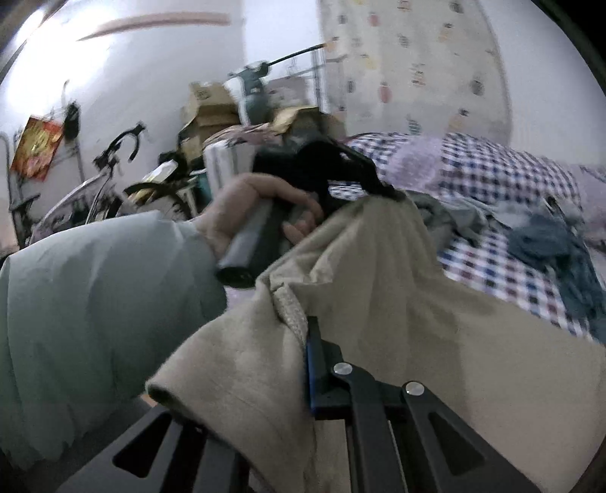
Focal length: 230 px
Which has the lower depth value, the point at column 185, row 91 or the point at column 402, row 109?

the point at column 402, row 109

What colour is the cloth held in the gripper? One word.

Beige

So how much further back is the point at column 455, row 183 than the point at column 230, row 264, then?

~52.7 cm

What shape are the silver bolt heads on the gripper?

Round

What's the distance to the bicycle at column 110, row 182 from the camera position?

~97.5 cm

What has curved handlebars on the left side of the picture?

A bicycle

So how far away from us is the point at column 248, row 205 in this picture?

~17.7 cm

